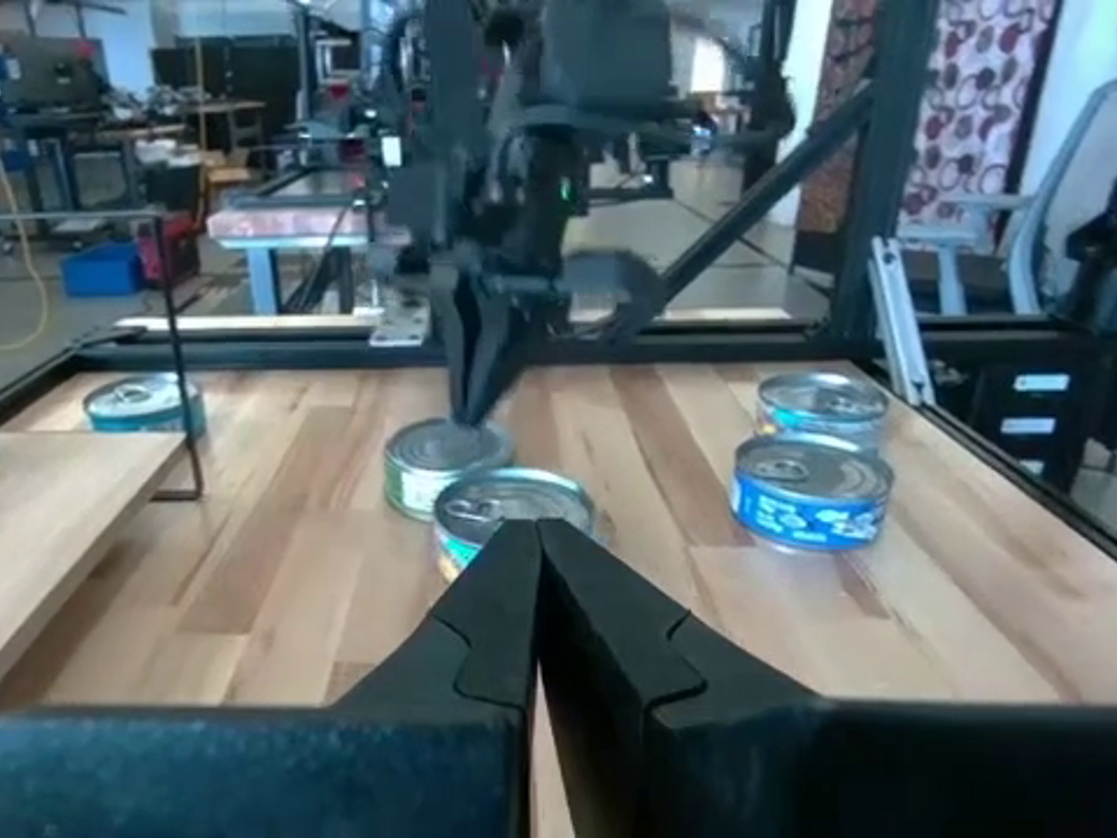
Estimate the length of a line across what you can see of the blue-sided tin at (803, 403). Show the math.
Actual span ≈ 7.9 cm
Edge pixels: (760, 398), (882, 415)
Apparent span = √((882 - 760)² + (415 - 398)²) = 123 px
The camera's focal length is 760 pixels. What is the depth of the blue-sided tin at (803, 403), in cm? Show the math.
Depth = focal length × actual span / apparent span = 760 × 7.9 / 123 = 48.8 cm
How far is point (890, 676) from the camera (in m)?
0.324
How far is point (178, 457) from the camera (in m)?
0.460
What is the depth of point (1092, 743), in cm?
3.5
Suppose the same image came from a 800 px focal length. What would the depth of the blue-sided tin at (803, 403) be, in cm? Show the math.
Depth = focal length × actual span / apparent span = 800 × 7.9 / 123 = 51.4 cm
